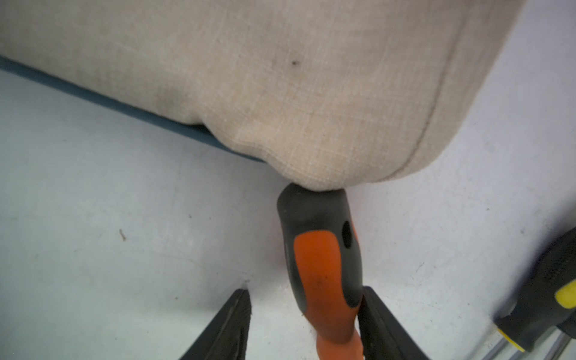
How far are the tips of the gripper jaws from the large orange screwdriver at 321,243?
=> 4.4 cm
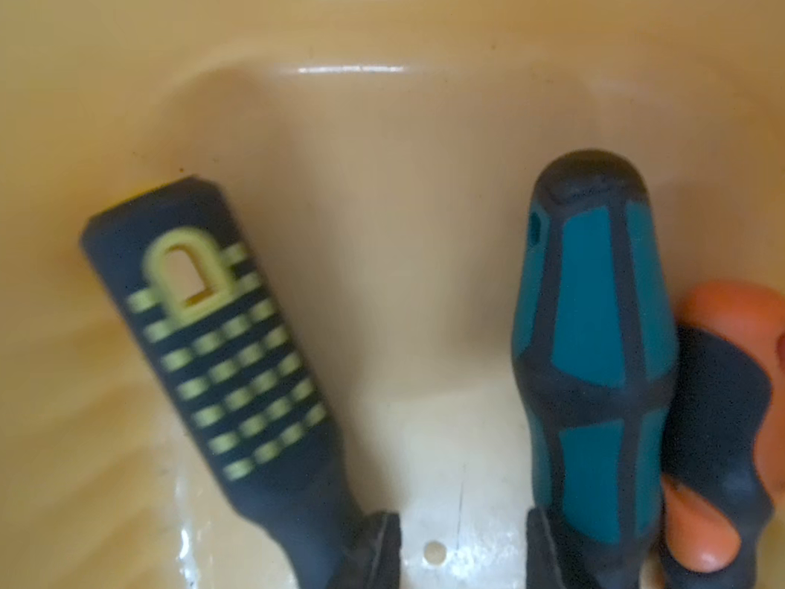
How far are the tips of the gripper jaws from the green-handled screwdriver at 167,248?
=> 7.6 cm
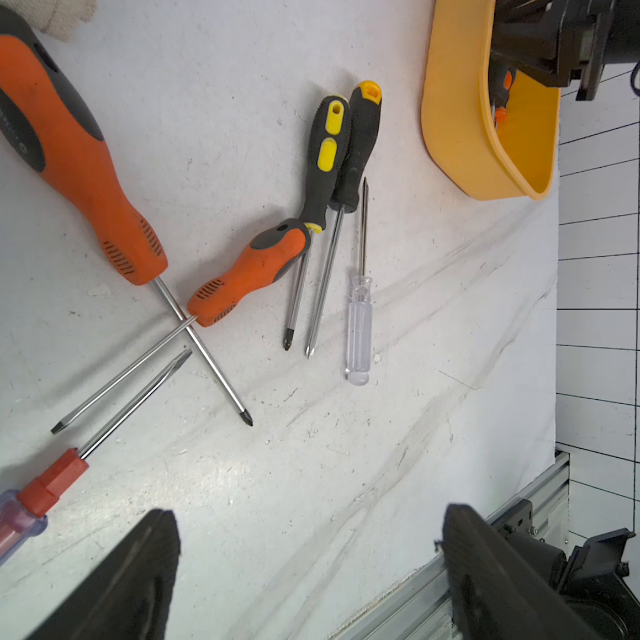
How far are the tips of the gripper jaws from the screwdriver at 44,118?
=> 14.7 cm
